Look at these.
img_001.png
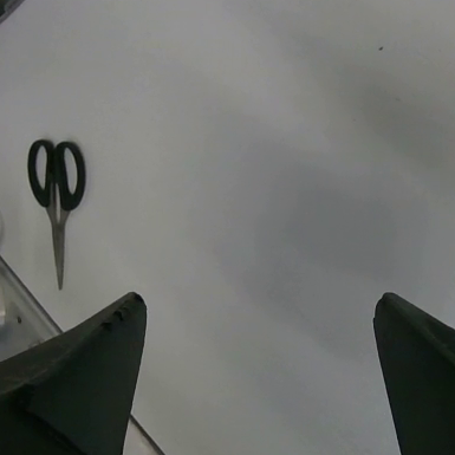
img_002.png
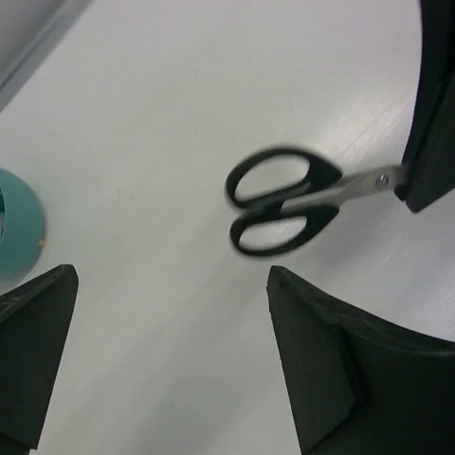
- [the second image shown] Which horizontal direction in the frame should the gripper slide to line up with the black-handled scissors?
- right
